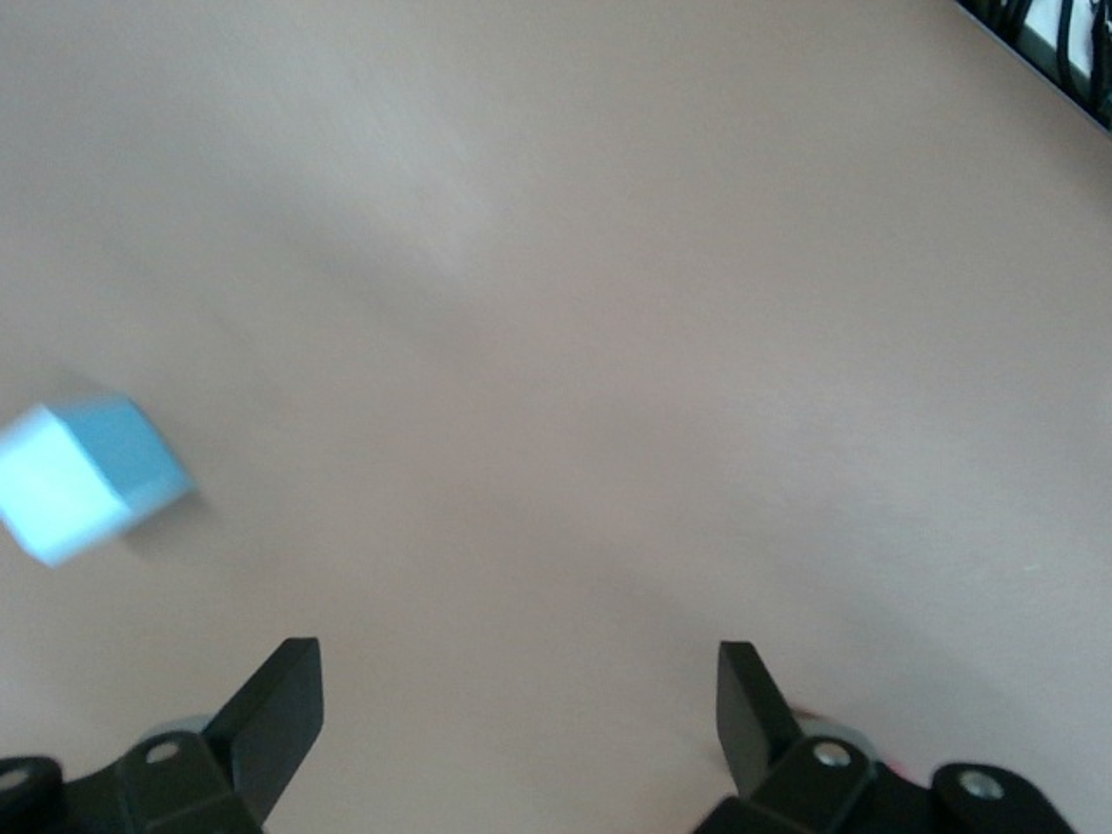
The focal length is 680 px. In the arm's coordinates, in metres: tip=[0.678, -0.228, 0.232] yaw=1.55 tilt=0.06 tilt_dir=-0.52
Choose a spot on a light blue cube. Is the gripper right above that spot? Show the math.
Light blue cube: at (87, 468)
Spot straight below the gripper: (556, 472)
Gap right in the picture: about -0.243 m
Gap up in the picture: about 0.017 m
Picture right, in the arm's axes = (cos(yaw), sin(yaw)) = (cos(1.55), sin(1.55)) = (0.021, 1.000)
Picture up, in the arm's axes = (-sin(yaw), cos(yaw)) = (-1.000, 0.021)
Move = gap right * picture right + gap up * picture up = -0.243 * (0.021, 1.000) + 0.017 * (-1.000, 0.021) = (-0.022, -0.243) m
Target = tip + move = (0.678, -0.228) + (-0.022, -0.243) = (0.656, -0.471) m
Distance to move = sqrt((-0.022)^2 + (-0.243)^2) = 0.244 m
Lined up (within 0.02 m)? 0.244 >= 0.02, so no
